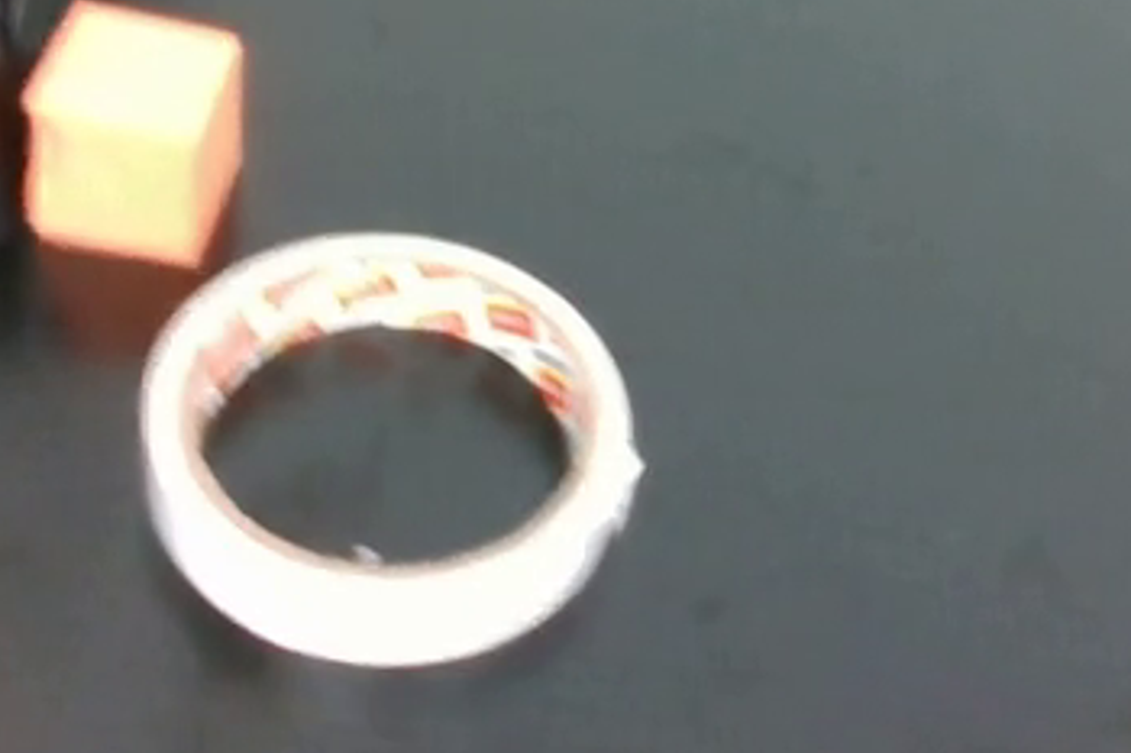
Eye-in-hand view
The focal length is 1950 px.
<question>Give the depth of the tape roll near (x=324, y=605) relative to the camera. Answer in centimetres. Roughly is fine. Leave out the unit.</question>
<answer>35</answer>
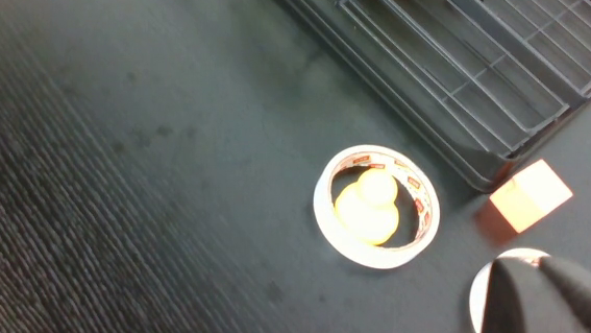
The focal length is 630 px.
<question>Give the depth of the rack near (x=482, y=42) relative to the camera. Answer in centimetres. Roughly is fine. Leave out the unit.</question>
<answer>60</answer>
